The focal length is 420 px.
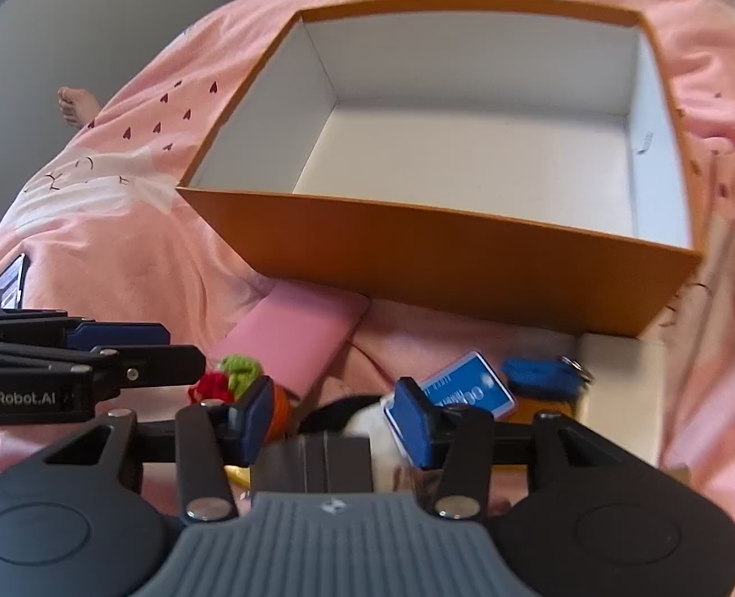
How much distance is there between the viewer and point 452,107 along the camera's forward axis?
365 millimetres

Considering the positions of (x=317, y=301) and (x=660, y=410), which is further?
(x=317, y=301)

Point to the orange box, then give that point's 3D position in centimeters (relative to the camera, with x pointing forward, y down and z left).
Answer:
(431, 256), at (22.4, -2.2, -3.4)

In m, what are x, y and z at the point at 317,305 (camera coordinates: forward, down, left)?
(0.302, 0.005, 0.036)

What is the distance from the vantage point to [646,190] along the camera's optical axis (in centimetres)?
24.2

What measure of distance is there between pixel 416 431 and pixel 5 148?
141.9 centimetres

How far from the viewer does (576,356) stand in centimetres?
25.0

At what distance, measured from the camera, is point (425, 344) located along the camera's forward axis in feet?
0.90

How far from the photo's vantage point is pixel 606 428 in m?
0.21

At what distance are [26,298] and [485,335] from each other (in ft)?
1.12

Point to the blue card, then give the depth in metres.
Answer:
(477, 387), 0.208 metres

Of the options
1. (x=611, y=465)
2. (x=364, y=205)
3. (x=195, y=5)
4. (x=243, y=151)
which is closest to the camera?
(x=611, y=465)

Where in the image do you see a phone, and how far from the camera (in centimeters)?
(5, 280), 27.8 centimeters

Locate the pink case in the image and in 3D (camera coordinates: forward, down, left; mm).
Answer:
(297, 340), at (285, 28, 47)

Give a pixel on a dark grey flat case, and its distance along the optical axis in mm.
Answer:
[325, 461], 164 mm

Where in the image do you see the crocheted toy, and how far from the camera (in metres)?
(234, 374), 0.208 metres

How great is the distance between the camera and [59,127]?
1009 millimetres

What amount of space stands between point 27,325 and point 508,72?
1.302 ft

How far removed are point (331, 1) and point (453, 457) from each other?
20.85 inches

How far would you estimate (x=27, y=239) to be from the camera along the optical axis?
0.29 meters

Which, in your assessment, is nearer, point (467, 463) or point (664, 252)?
point (467, 463)

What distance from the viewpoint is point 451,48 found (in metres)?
0.32

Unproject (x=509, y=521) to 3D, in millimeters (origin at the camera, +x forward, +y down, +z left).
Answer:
(52, 32, -21)
